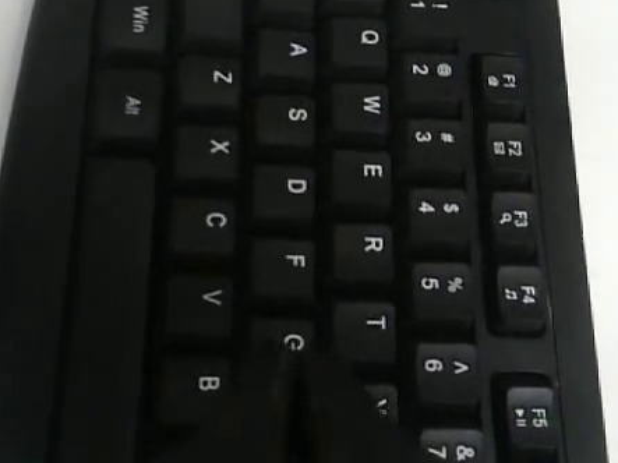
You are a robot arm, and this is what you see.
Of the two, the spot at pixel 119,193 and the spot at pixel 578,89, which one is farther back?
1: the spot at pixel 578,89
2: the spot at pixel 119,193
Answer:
1
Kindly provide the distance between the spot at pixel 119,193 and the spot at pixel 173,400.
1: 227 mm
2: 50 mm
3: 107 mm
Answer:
2
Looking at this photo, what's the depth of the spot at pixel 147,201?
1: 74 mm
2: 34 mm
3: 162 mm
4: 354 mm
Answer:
3
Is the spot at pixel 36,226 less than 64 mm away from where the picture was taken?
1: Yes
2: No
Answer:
2
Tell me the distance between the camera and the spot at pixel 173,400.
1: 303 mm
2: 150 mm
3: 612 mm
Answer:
2
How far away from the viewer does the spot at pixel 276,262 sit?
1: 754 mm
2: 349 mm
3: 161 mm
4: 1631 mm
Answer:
3
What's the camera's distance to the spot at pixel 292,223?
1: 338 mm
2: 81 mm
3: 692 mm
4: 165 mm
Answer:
4
